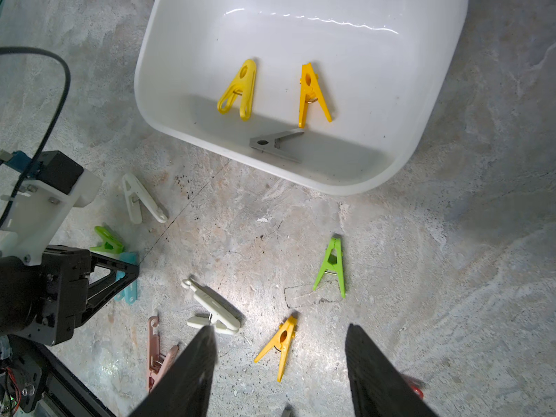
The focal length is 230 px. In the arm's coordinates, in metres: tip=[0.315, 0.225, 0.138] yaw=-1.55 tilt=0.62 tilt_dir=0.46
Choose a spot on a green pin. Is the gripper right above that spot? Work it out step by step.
Green pin: pixel (330, 267)
Going straight down, the gripper lands at: (316, 278)
Offset right in the image ~ 0.012 m
Offset up in the image ~ 0.011 m
Image right, in the arm's axes = (cos(yaw), sin(yaw)) = (cos(-1.55), sin(-1.55)) = (0.021, -1.000)
Image up, in the arm's axes = (-sin(yaw), cos(yaw)) = (1.000, 0.021)
Move = offset right * image right + offset up * image up = 0.012 * (0.021, -1.000) + 0.011 * (1.000, 0.021) = (0.011, -0.012) m
Goal = tip + move = (0.315, 0.225) + (0.011, -0.012) = (0.326, 0.213) m
Distance to move = sqrt(0.011**2 + (-0.012)**2) = 0.016 m
Lined up (within 0.02 m)? 0.016 < 0.02, so yes
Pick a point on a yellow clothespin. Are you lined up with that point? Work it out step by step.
Yellow clothespin: pixel (240, 87)
Going straight down, the gripper lands at: (316, 278)
Offset right in the image ~ -0.077 m
Offset up in the image ~ 0.179 m
Image right, in the arm's axes = (cos(yaw), sin(yaw)) = (cos(-1.55), sin(-1.55)) = (0.021, -1.000)
Image up, in the arm's axes = (-sin(yaw), cos(yaw)) = (1.000, 0.021)
Move = offset right * image right + offset up * image up = -0.077 * (0.021, -1.000) + 0.179 * (1.000, 0.021) = (0.177, 0.081) m
Goal = tip + move = (0.315, 0.225) + (0.177, 0.081) = (0.492, 0.306) m
Distance to move = sqrt(0.177**2 + 0.081**2) = 0.195 m
Lined up (within 0.02 m)? 0.195 >= 0.02, so no
